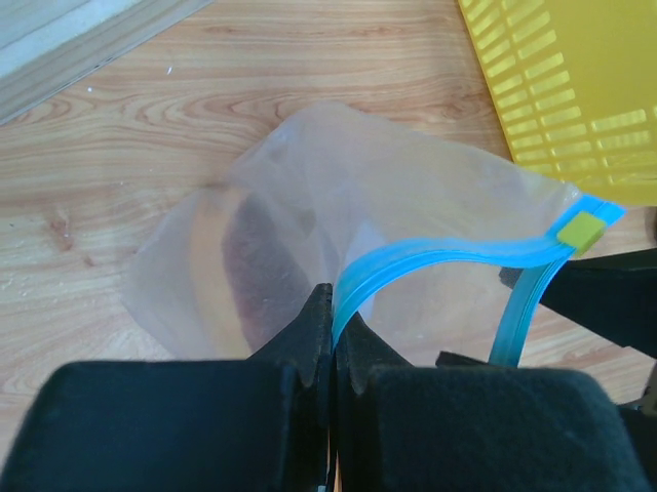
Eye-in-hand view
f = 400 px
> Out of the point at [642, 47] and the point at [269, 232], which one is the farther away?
The point at [269, 232]
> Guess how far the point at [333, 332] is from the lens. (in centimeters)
10.2 cm
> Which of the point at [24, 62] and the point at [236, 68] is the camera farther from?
The point at [236, 68]
